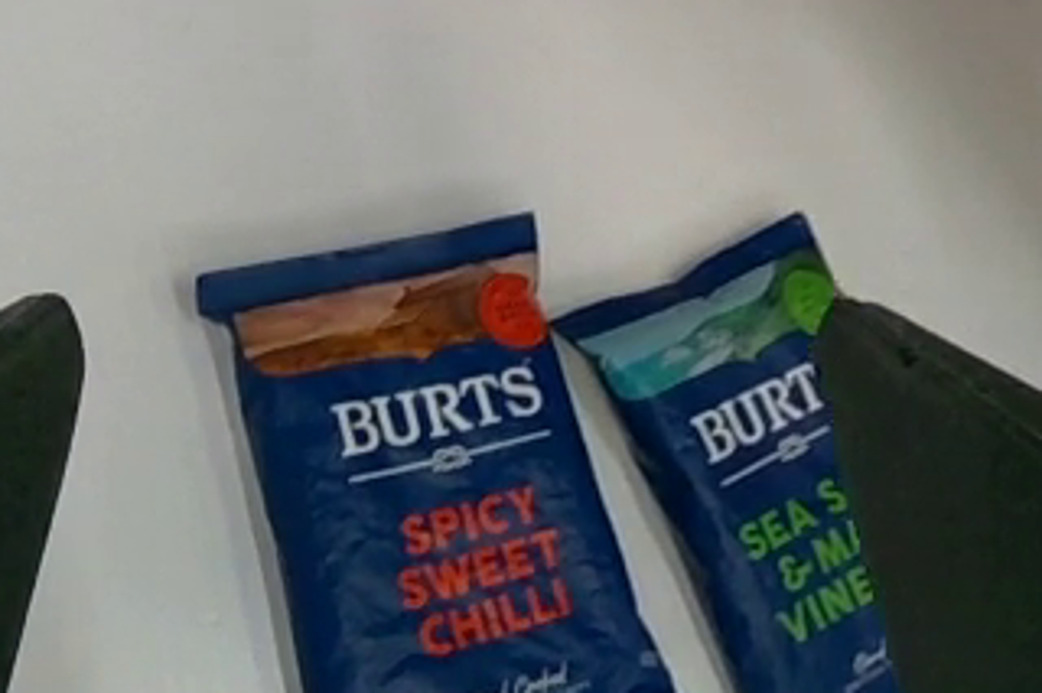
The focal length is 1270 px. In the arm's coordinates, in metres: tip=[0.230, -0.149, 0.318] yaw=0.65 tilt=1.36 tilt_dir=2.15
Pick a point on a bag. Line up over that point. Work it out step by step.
Bag: at (473, 642)
Where the gripper would land: (157, 654)
Gap right in the image ≈ 0.100 m
Gap up in the image ≈ 0.007 m
Image right, in the arm's axes = (cos(yaw), sin(yaw)) = (cos(0.65), sin(0.65)) = (0.796, 0.605)
Image up, in the arm's axes = (-sin(yaw), cos(yaw)) = (-0.605, 0.796)
Move = gap right × image right + gap up × image up = 0.100 × (0.796, 0.605) + 0.007 × (-0.605, 0.796) = (0.075, 0.066) m
Goal = tip + move = (0.230, -0.149) + (0.075, 0.066) = (0.305, -0.083) m
Distance to move = √(0.075² + 0.066²) = 0.100 m
Lined up before the move (within 0.02 m)? 0.100 ≥ 0.02, so no
